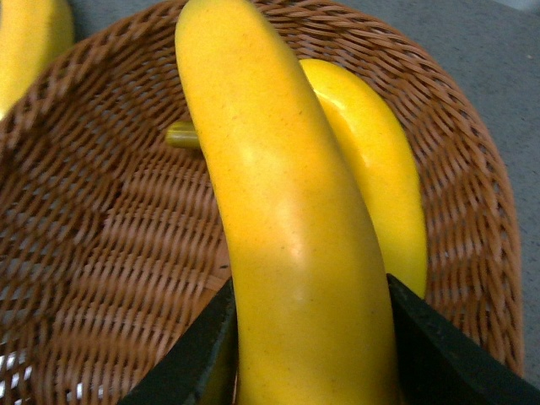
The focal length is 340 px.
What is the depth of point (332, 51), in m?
0.228
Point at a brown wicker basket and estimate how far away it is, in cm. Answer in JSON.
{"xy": [113, 249], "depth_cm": 20.1}
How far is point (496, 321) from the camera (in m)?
0.155
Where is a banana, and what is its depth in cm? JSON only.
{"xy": [317, 339], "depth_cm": 6.9}
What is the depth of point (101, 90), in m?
0.188
